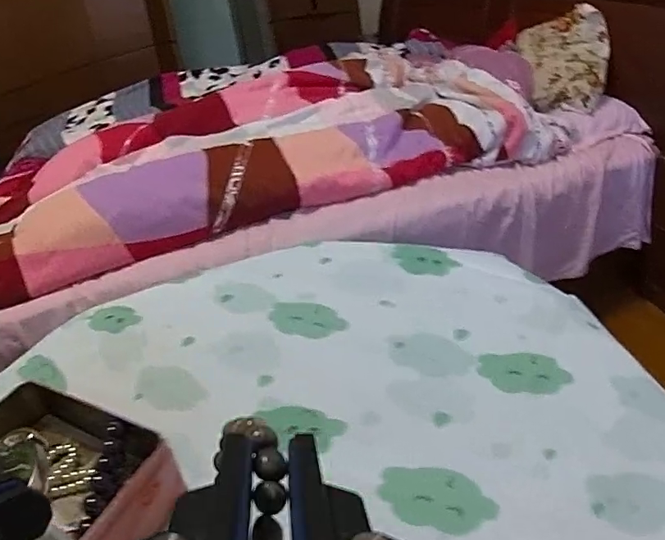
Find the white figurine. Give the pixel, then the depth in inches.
This image doesn't seem to have a white figurine in it.
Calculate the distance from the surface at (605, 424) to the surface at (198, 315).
13.8 in
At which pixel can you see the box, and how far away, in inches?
(84, 412), 11.9 in
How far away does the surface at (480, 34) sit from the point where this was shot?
75.1 in
